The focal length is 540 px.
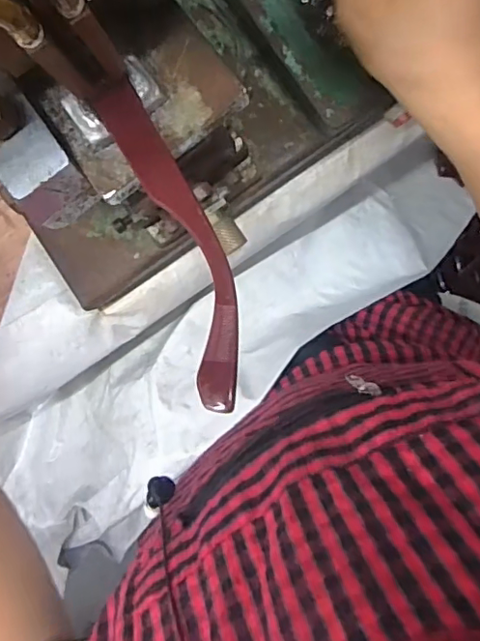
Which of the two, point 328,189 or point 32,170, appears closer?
point 32,170

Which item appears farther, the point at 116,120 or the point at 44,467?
the point at 44,467

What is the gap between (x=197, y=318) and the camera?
1.691 ft

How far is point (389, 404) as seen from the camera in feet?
0.978

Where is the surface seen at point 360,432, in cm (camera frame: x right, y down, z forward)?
(5.8, 5.2, 28.9)

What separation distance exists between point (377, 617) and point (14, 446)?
49.6cm

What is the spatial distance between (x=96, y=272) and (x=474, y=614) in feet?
0.974

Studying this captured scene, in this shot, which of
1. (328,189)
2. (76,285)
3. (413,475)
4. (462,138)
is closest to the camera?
(413,475)

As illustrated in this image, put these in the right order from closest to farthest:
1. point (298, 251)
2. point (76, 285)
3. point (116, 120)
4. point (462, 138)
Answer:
1. point (116, 120)
2. point (462, 138)
3. point (76, 285)
4. point (298, 251)

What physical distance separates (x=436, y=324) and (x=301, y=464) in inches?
12.22

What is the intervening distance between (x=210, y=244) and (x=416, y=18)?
0.560 feet

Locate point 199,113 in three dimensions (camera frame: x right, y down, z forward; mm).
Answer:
(-18, -93, 232)

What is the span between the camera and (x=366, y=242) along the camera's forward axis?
1.980ft

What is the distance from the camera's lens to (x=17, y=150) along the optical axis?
0.755ft

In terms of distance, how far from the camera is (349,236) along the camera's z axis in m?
0.601

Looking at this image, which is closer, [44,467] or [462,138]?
[462,138]

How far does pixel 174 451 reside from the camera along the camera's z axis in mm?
454

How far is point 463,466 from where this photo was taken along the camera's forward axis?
9.82 inches

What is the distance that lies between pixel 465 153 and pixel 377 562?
0.704 ft

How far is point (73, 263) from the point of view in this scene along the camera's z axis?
0.396 m

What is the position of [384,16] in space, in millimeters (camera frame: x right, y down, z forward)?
(76, -160, 274)

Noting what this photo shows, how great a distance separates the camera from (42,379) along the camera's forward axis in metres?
0.456

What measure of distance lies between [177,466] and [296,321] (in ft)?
0.569
